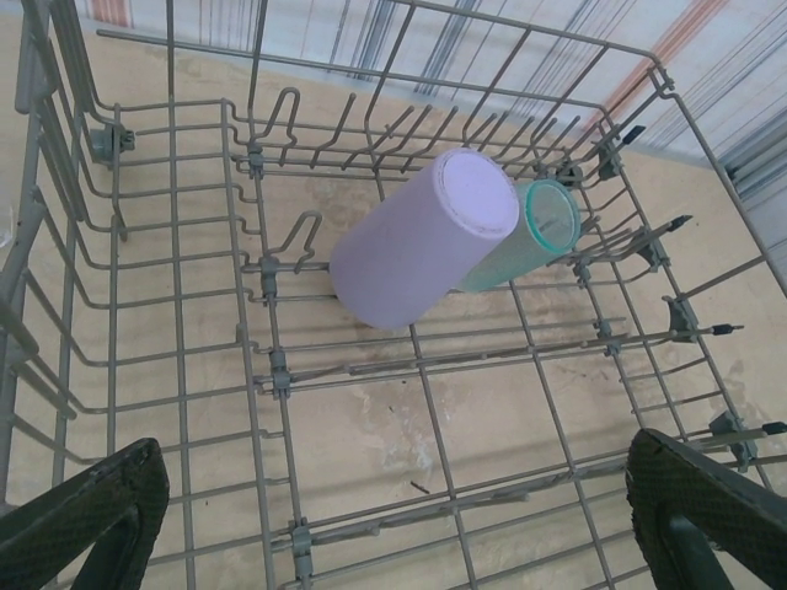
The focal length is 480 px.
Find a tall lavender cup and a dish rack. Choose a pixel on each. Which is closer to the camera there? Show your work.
Tall lavender cup: at (411, 251), depth: about 28.8 cm
Dish rack: at (236, 263), depth: about 33.0 cm
Compare the depths: 28.8 < 33.0
Answer: tall lavender cup
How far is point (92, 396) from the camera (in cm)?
31.6
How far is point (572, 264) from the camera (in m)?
0.527
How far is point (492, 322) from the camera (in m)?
0.455
